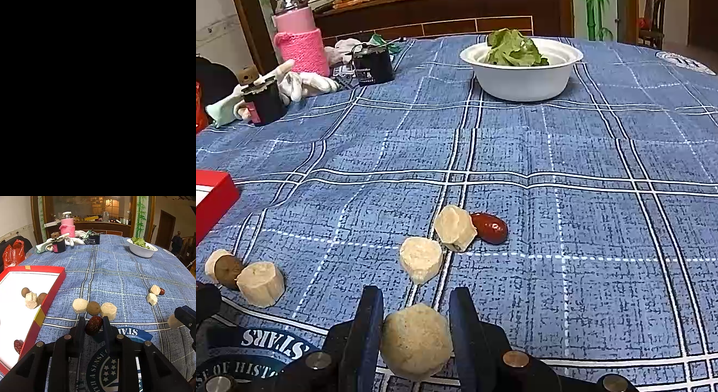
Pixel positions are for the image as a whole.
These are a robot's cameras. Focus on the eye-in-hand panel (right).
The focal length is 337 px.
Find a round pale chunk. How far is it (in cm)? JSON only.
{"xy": [416, 349], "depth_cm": 11.7}
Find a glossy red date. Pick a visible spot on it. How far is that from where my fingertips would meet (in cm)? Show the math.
Where the fingertips would meet: at (416, 302), depth: about 12.9 cm
Glossy red date: at (489, 228), depth: about 20.3 cm
Forward = object depth - fingertip depth = 20.3 - 12.9 = 7.4 cm
Right of the fingertips: about 4.6 cm
Down from the fingertips: about -2.5 cm
Total distance = sqrt(forward^2 + right^2 + down^2) = sqrt(7.4^2 + 4.6^2 + (-2.5)^2) = 9.1 cm
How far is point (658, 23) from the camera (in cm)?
167.0
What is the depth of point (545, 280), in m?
0.181
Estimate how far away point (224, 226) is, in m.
0.275
